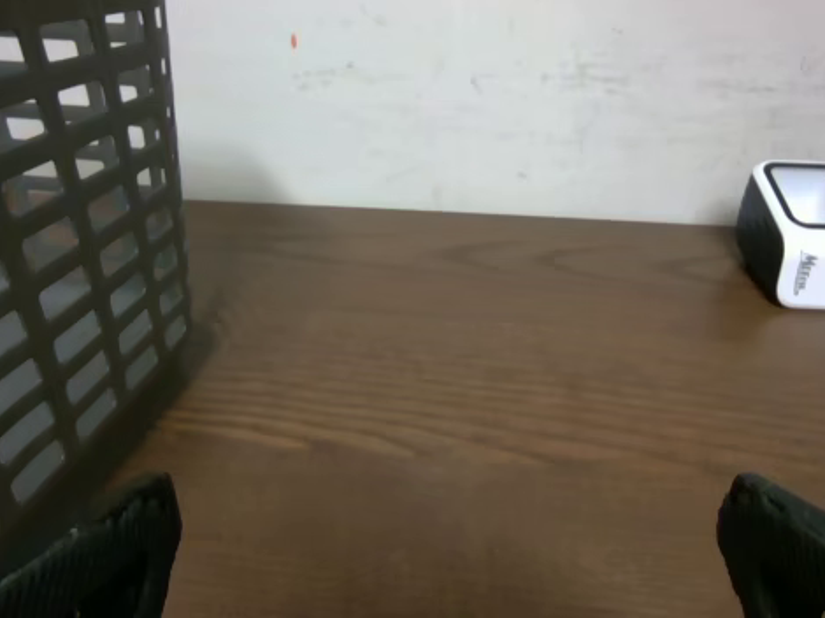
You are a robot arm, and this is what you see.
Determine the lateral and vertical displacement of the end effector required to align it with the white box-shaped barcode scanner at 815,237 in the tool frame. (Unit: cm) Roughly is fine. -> Right: 28 centimeters, down: 7 centimeters
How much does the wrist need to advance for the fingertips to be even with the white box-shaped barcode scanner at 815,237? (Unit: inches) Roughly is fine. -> 13 inches
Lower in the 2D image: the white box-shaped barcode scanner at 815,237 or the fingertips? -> The fingertips
